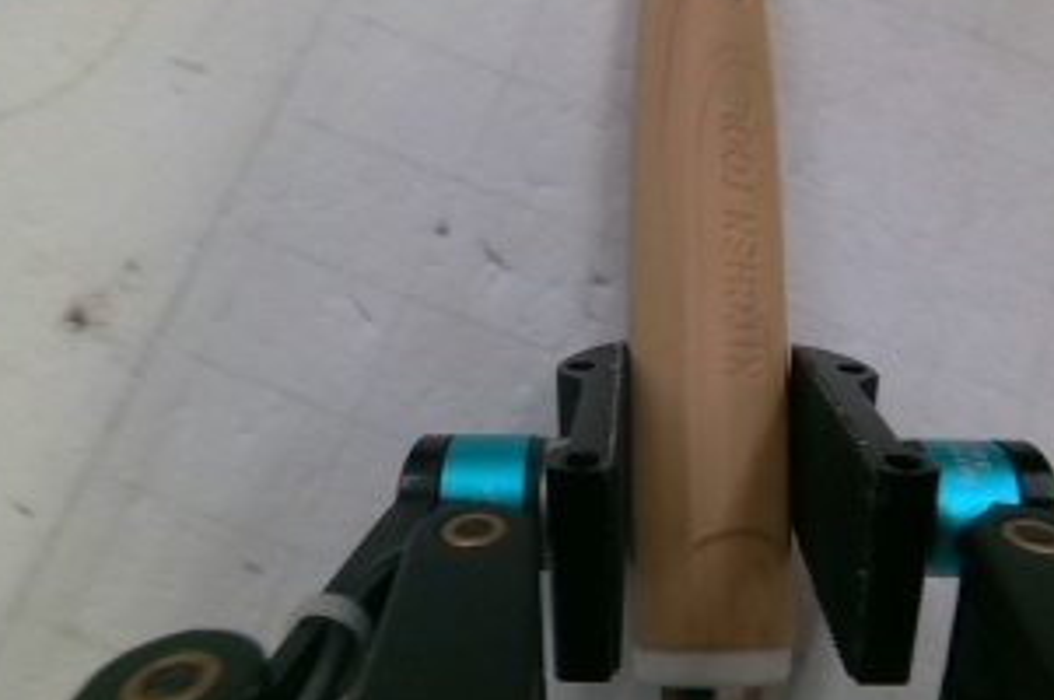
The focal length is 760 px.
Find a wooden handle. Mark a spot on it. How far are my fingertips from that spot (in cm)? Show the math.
Where the fingertips would meet: pixel (702, 428), depth ≈ 11.4 cm
Wooden handle: pixel (705, 292), depth ≈ 9.1 cm
Forward = object depth - fingertip depth = 9.1 - 11.4 = -2.3 cm
Right of the fingertips ≈ -0.2 cm
Down from the fingertips ≈ -1.8 cm
Distance = √(forward² + right² + down²) = √((-2.3)² + (-0.2)² + (-1.8)²) = 2.9 cm
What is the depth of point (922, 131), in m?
0.13
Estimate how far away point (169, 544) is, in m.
0.10
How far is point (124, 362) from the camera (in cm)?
10.8
